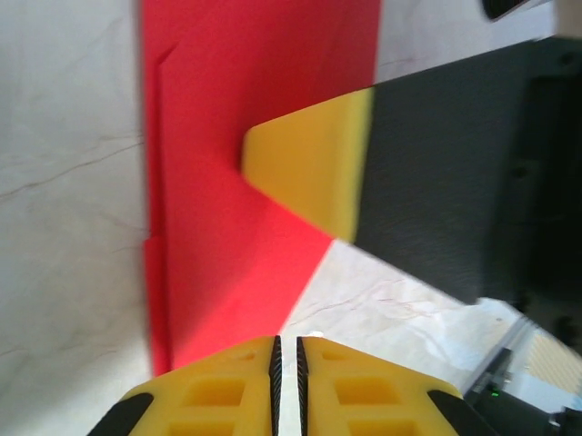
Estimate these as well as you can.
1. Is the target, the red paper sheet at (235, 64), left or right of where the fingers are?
left
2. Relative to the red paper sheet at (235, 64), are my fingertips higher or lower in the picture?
lower
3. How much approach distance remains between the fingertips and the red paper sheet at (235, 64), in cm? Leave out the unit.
4
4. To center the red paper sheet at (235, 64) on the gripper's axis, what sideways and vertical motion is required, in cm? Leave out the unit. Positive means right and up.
(-1, 7)
